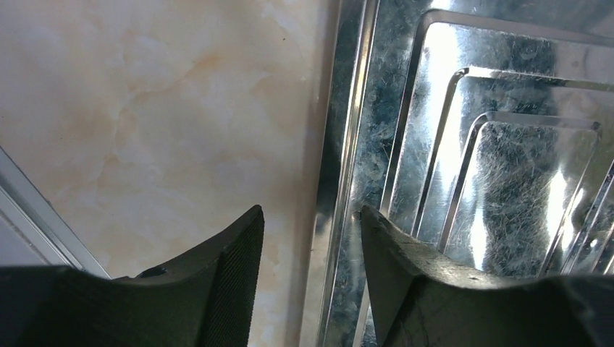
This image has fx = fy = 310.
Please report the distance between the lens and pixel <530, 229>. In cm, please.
approximately 20.2 cm
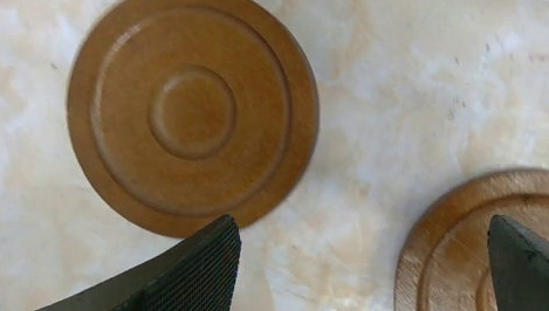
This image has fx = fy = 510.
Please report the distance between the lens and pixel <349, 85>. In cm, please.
approximately 21.6 cm
